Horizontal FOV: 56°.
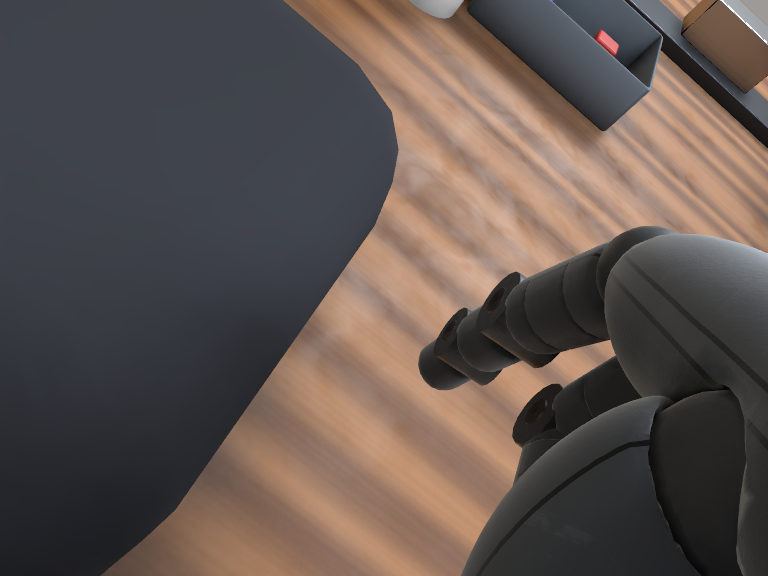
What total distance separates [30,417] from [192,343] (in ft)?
0.147

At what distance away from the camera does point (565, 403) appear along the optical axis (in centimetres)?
16.4

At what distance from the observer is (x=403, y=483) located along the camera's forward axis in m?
0.365

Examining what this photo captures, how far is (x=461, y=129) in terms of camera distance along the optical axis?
1.882 feet

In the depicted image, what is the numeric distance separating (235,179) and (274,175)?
1.7 cm

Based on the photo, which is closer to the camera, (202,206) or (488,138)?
(202,206)

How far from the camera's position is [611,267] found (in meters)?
0.133

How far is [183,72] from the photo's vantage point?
24.3 cm

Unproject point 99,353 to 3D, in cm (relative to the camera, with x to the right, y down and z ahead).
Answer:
(-6.9, 1.6, 17.8)

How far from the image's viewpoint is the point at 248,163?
0.237 m

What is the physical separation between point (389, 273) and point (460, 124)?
19.1 centimetres

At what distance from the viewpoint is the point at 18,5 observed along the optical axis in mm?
219

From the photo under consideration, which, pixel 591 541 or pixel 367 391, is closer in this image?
pixel 591 541

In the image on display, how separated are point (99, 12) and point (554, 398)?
0.614 ft

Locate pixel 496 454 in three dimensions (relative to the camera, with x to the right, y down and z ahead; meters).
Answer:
(0.063, 0.094, 0.410)

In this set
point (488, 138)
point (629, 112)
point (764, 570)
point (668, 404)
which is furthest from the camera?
point (629, 112)

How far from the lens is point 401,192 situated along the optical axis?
48.9cm

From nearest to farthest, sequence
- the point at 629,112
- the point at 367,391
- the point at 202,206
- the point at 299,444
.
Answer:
the point at 202,206 < the point at 299,444 < the point at 367,391 < the point at 629,112

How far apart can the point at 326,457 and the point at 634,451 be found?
0.915 feet

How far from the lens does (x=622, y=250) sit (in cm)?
13.2

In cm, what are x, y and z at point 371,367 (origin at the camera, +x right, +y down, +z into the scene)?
(-0.7, 4.3, 39.4)

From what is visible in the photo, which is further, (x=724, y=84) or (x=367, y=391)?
(x=724, y=84)

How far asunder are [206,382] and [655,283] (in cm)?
13.4
